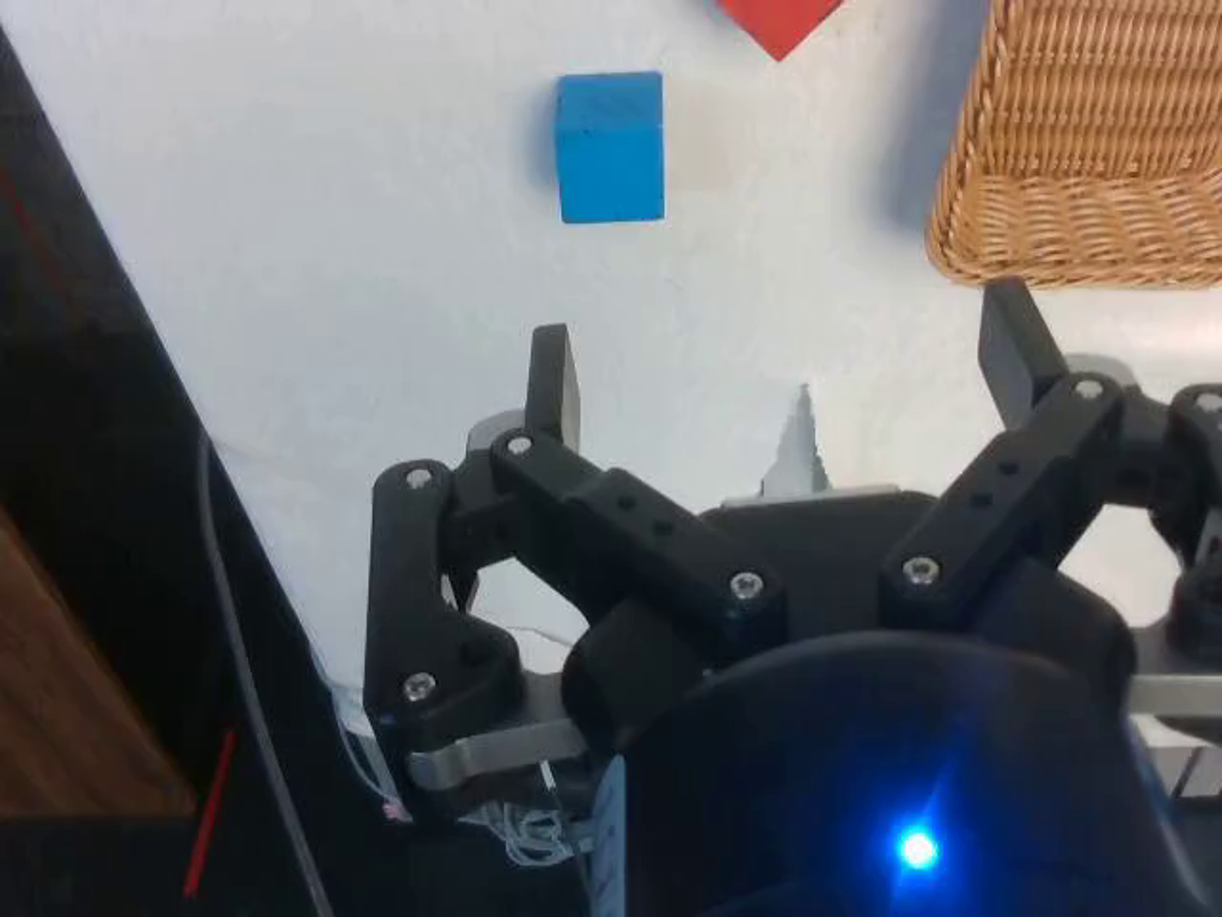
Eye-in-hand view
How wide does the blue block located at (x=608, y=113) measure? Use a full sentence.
Measured across, the blue block located at (x=608, y=113) comes to 4.8 centimeters.

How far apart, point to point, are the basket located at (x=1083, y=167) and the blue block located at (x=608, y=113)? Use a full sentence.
Measured in 3D, the distance from the basket located at (x=1083, y=167) to the blue block located at (x=608, y=113) is 23.2 centimeters.

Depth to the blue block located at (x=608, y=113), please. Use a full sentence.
The blue block located at (x=608, y=113) sits 52.5 centimeters from the camera.

